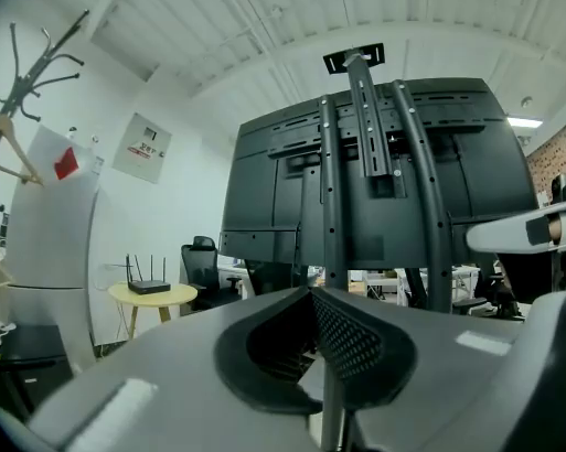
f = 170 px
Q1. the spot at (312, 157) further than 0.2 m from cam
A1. yep

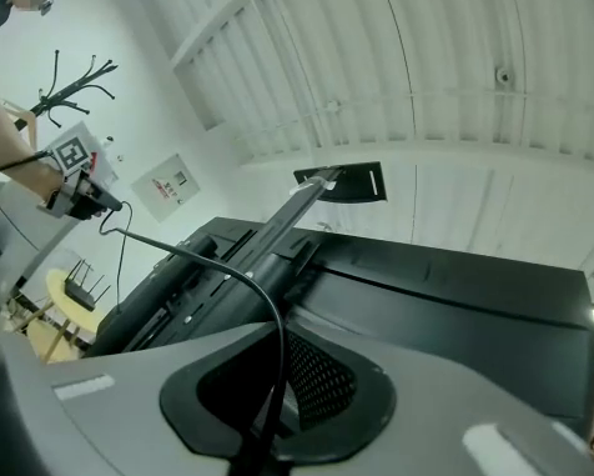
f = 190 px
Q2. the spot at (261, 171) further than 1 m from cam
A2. yep

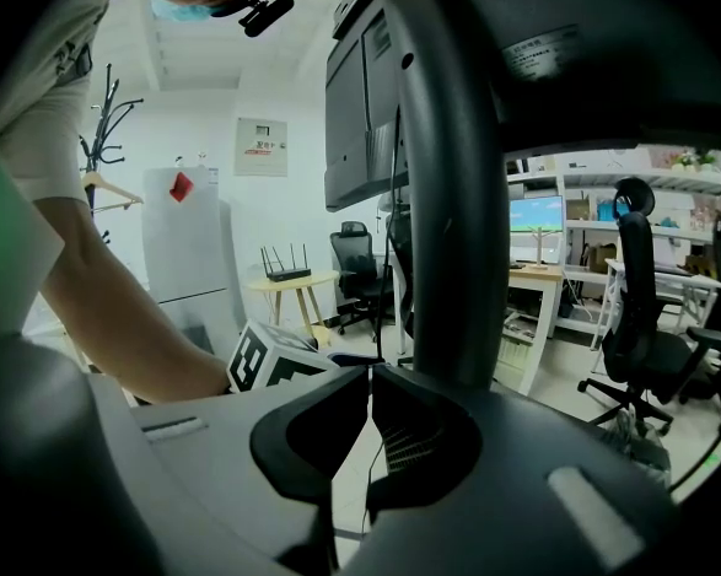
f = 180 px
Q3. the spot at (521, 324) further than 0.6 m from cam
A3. yep

